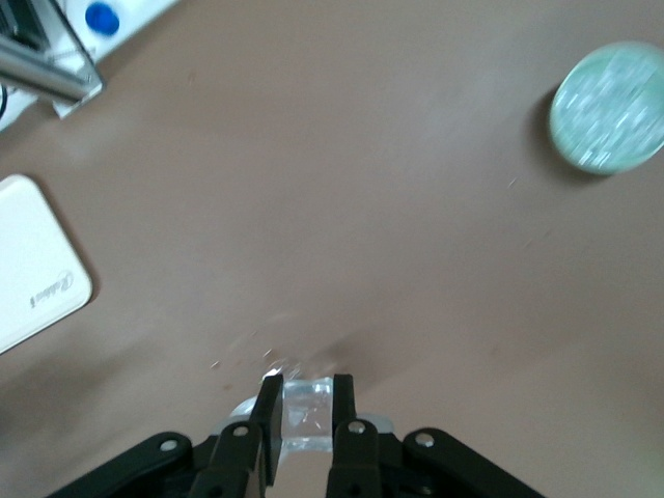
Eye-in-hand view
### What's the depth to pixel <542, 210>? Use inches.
Maybe 20.7in.

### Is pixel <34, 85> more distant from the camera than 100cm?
nope

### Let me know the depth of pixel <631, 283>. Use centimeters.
Around 52.3cm.

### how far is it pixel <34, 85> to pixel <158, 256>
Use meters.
~0.262m

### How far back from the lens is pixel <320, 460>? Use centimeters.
The depth is 60.0cm.

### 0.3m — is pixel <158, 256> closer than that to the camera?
nope

